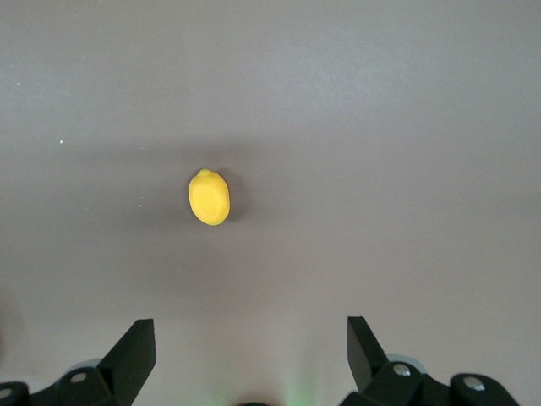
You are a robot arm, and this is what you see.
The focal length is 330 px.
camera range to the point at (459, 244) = 57.0 cm
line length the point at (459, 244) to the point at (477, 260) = 5.0 cm
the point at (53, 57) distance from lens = 49.2 cm
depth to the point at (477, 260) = 58.0 cm
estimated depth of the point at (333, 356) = 63.9 cm
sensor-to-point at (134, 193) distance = 55.2 cm
